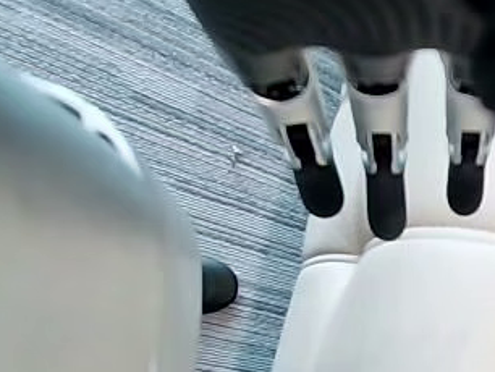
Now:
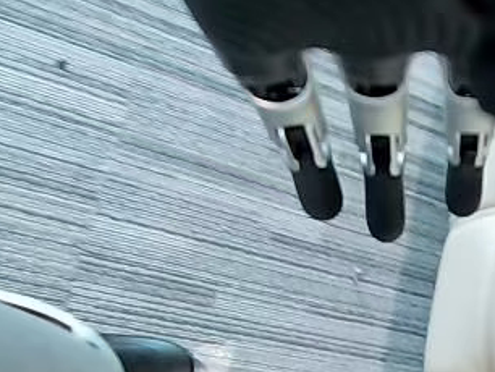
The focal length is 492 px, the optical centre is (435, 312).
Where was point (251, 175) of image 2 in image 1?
[110, 22]
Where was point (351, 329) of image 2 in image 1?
[226, 213]
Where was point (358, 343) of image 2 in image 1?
[233, 230]
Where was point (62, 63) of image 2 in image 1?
out of view
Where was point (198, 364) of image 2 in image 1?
hidden
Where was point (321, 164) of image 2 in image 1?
on the gripper
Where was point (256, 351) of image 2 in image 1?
hidden
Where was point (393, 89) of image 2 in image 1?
on the gripper
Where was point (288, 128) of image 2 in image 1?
on the gripper
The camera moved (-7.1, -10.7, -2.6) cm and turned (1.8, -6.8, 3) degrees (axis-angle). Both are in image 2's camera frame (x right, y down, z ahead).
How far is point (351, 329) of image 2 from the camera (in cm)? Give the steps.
Match in image 1: (226, 213)
Lens distortion: small
Without the rotation = (226, 213) rotated by (-1.8, 6.8, -3) degrees = (289, 242)
Parallax in y = 242 - 329 = -87 px
Pixels from centre = 242 - 312 = -70 px
Depth = (focal length · move down - pixels from centre · move ahead) / parallax = (492 · (-10.7) - (-70) · (-2.6)) / (-87) = (-5264.4 - 182) / (-87) = -5446.4 / (-87) = 62.6 cm
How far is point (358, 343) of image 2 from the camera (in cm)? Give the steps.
Match in image 1: (233, 230)
Lens distortion: small
Without the rotation = (233, 230) rotated by (-1.8, 6.8, -3) degrees = (296, 257)
Parallax in y = 257 - 343 = -86 px
Pixels from centre = 257 - 312 = -55 px
Depth = (focal length · move down - pixels from centre · move ahead) / parallax = (492 · (-10.7) - (-55) · (-2.6)) / (-86) = (-5264.4 - 143) / (-86) = -5407.4 / (-86) = 62.9 cm
